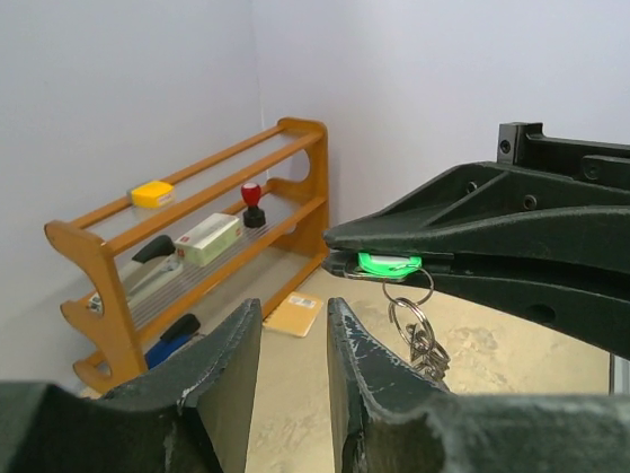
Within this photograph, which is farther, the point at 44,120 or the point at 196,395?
the point at 44,120

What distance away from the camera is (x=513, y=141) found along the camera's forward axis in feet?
0.61

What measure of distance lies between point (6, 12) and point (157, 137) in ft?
0.87

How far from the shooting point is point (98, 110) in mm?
638

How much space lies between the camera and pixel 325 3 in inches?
30.73

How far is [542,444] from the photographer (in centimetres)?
3.1

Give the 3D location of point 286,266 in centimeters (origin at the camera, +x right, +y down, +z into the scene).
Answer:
(-6.1, 6.6, 95.3)

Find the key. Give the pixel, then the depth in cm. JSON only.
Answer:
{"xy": [389, 263], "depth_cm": 16.0}

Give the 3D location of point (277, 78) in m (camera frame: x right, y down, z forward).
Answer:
(-0.077, -0.325, 0.900)

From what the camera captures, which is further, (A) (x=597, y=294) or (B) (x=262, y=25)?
(B) (x=262, y=25)

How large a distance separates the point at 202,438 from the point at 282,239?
94.1 centimetres

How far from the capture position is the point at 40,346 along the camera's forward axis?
643mm

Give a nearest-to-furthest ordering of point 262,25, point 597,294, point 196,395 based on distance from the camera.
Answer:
point 196,395 → point 597,294 → point 262,25

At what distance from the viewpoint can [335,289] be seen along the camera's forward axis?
2.889 ft

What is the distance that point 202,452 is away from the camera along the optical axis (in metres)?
0.07

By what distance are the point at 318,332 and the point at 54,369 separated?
0.42 m

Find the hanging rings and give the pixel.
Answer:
[414,326]

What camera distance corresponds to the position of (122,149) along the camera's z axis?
68.8cm

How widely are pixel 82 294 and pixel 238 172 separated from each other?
313mm
